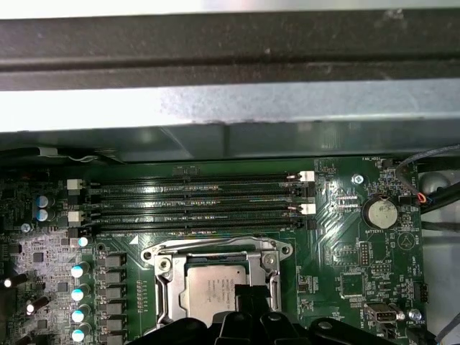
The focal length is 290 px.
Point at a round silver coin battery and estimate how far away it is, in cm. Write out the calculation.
Position in the image: (380, 211)
Endpoints: (368, 200), (392, 225)
Size in pixels = sqrt((392 - 368)^2 + (225 - 200)^2) = 35 px
True size: about 2.3 cm
Depth = focal length * true size / size in pixels = 290 * 2.3 / 35 = 19.1 cm
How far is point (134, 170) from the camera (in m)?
0.195
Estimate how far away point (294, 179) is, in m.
0.190
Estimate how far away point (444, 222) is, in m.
0.213
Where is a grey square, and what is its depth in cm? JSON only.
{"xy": [209, 284], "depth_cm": 18.5}
